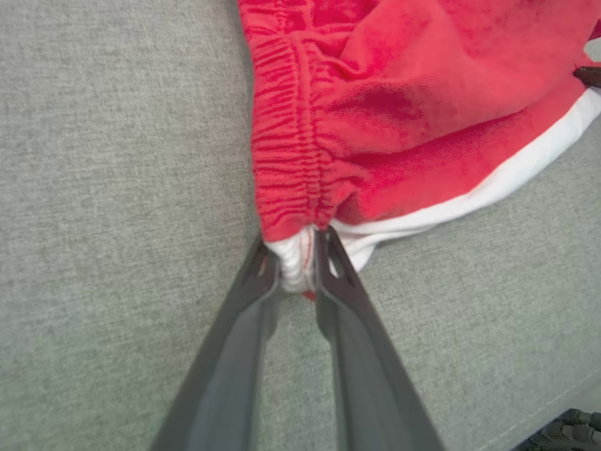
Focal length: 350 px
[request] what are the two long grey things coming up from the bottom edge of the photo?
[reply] they're the fingers of the gripper.
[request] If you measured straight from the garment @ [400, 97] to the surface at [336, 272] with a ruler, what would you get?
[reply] ~5.8 cm.
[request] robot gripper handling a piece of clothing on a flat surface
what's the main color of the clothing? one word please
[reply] red
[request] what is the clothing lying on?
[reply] it's lying on a plain grey fabric-like surface.
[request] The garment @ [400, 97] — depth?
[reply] ~10.6 cm.
